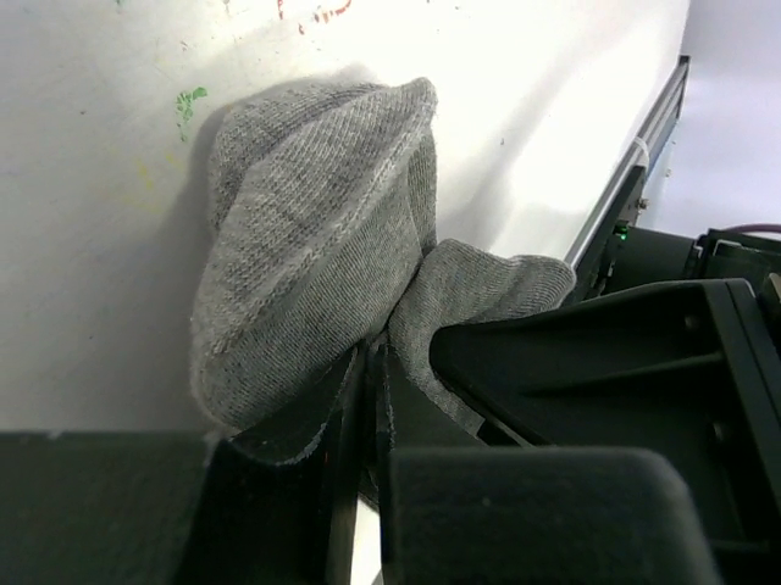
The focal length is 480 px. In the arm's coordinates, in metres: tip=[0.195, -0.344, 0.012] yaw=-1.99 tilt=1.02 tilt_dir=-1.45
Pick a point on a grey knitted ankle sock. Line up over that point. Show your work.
Grey knitted ankle sock: pixel (323, 170)
Spot straight below the gripper: (369, 352)
Gap right in the picture ≈ -0.027 m
Gap up in the picture ≈ 0.060 m
Picture right, in the arm's axes = (cos(yaw), sin(yaw)) = (cos(-1.99), sin(-1.99)) = (-0.407, -0.913)
Picture up, in the arm's axes = (-sin(yaw), cos(yaw)) = (0.913, -0.407)
Move = gap right × picture right + gap up × picture up = -0.027 × (-0.407, -0.913) + 0.060 × (0.913, -0.407) = (0.066, 0.000) m
Goal = tip + move = (0.195, -0.344) + (0.066, 0.000) = (0.261, -0.344) m
Distance to move = √(0.066² + 0.000²) = 0.066 m
Lined up already (within 0.02 m)? 0.066 ≥ 0.02, so no
